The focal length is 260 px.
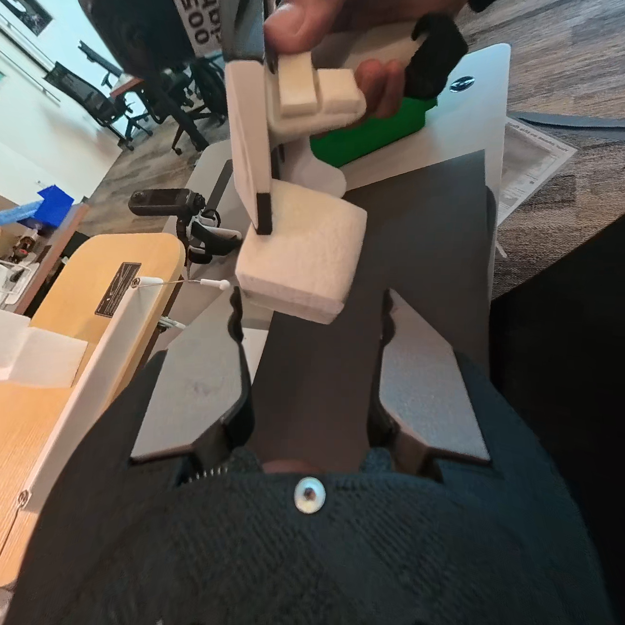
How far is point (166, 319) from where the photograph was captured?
11.26 inches

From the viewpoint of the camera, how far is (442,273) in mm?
305

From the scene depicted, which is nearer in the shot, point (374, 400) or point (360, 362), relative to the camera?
point (374, 400)

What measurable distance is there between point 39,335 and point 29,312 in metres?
1.56

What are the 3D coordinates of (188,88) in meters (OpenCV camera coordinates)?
(-1.659, -3.001, 3.511)

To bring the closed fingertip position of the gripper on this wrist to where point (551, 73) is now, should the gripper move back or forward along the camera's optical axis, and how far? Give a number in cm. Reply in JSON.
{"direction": "forward", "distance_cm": 110.7}

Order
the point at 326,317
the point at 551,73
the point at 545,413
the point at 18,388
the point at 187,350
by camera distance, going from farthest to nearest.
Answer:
the point at 551,73 → the point at 18,388 → the point at 545,413 → the point at 326,317 → the point at 187,350

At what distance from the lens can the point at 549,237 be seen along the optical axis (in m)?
1.00

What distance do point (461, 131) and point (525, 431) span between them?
48.5 centimetres

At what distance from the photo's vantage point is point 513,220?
1.08 meters

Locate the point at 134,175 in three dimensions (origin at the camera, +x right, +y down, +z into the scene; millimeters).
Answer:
(-2267, -1748, 3348)

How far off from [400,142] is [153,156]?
3972 millimetres

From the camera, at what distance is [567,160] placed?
1.694 ft

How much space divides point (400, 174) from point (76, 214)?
171.8 cm

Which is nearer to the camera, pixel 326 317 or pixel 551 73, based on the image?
pixel 326 317

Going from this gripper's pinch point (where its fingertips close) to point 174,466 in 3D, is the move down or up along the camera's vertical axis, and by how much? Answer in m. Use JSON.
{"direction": "down", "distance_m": 0.049}

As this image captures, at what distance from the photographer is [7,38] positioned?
9.889 feet

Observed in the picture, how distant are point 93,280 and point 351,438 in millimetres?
374

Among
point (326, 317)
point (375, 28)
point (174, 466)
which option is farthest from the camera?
point (375, 28)

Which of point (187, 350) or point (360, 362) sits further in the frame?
point (360, 362)

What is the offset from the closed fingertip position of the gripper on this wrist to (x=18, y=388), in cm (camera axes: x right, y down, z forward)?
(-34.2, 10.3, 15.3)

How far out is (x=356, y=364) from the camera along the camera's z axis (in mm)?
318

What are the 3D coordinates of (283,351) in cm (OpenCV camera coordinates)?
(-4.1, 5.6, 37.8)

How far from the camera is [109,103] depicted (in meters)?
3.39

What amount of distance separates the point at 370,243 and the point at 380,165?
0.17 meters

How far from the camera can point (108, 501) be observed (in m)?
0.05

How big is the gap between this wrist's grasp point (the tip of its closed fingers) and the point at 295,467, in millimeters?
247
